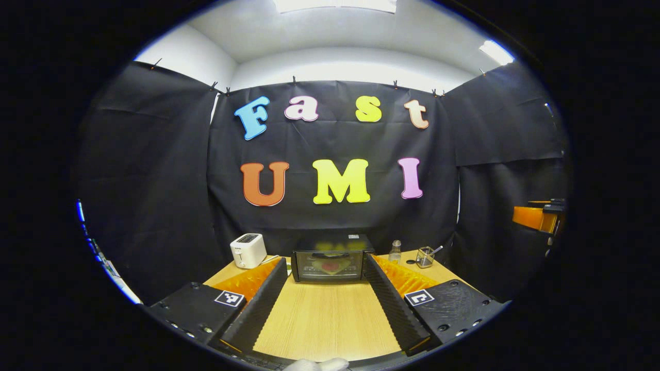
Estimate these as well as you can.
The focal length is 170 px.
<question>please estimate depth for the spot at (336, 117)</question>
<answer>99.2 cm</answer>
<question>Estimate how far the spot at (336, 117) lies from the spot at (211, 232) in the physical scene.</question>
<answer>114.9 cm</answer>
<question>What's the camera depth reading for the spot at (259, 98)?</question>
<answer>95.1 cm</answer>
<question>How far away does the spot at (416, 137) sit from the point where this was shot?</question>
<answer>96.6 cm</answer>
